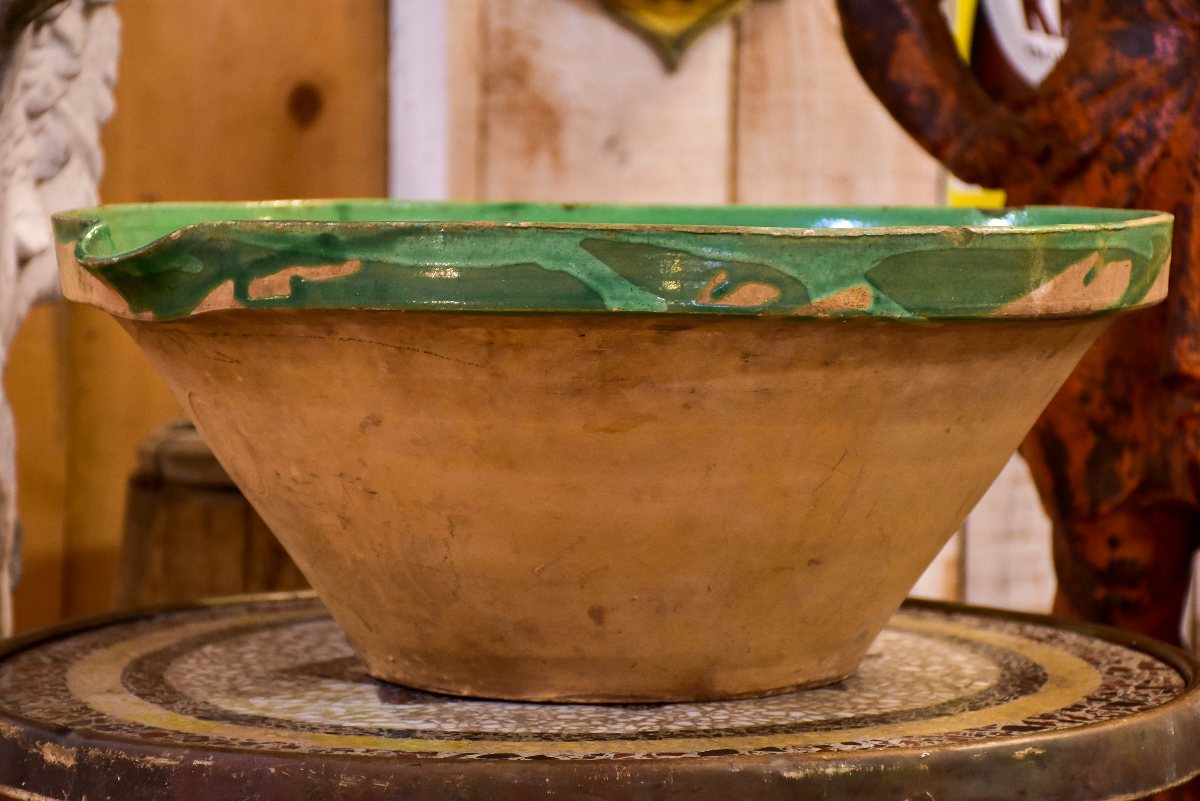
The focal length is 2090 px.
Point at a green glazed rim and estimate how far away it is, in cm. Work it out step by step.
Location: (617, 258)
Edge pixels: (63, 258), (1163, 258)
Size in the image = 1163 − 63 = 1100 px
Real size ≈ 41.6 cm
Distance from the camera = focal length × real size / size in the image = 2090 × 41.6 / 1100 = 79.0 cm
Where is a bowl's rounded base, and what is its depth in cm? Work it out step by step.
Location: (606, 697)
Edge pixels: (368, 671), (851, 675)
Size in the image = √((851 − 368)² + (675 − 671)²) = 483 px
Real size ≈ 20.8 cm
Distance from the camera = focal length × real size / size in the image = 2090 × 20.8 / 483 = 90.0 cm
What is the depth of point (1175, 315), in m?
1.18
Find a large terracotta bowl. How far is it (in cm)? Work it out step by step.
Location: (610, 411)
Edge pixels: (64, 285), (1156, 302)
Size in the image = √((1156 − 64)² + (302 − 285)²) = 1092 px
Real size ≈ 44.1 cm
Distance from the camera = focal length × real size / size in the image = 2090 × 44.1 / 1092 = 84.4 cm
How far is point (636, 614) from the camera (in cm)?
87.8
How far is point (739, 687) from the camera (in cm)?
91.0
